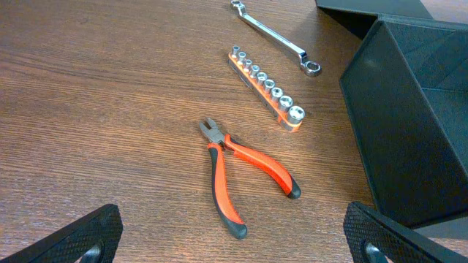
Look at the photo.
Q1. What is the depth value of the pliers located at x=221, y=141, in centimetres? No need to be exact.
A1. Approximately 22 cm

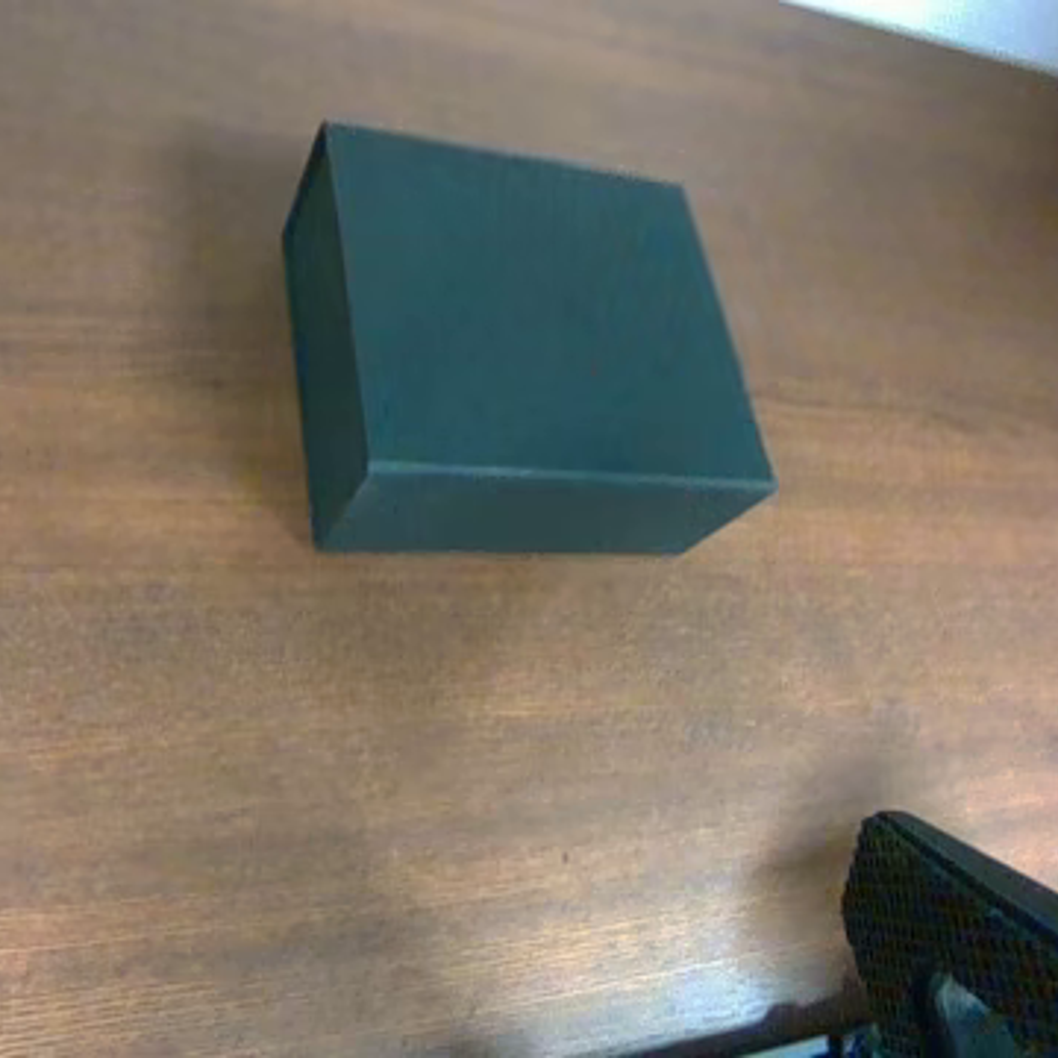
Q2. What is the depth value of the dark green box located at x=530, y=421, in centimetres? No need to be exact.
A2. Approximately 41 cm

